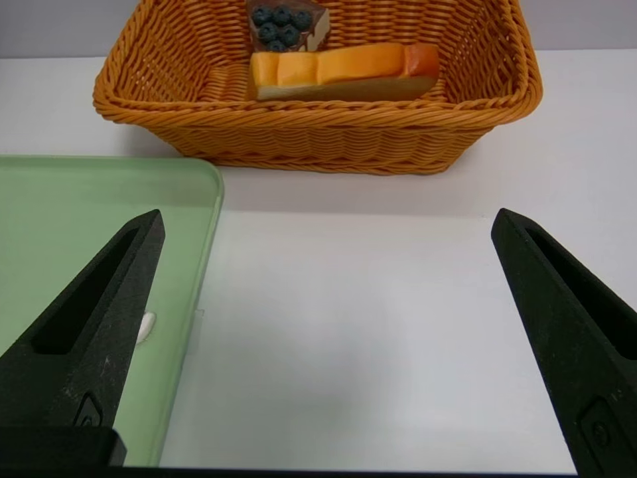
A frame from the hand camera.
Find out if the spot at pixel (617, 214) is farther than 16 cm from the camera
Yep.
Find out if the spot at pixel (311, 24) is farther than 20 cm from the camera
Yep.
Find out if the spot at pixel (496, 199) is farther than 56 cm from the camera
Nope.
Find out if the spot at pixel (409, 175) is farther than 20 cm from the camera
Yep.
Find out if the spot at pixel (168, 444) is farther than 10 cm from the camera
Yep.
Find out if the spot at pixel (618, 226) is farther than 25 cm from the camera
Yep.
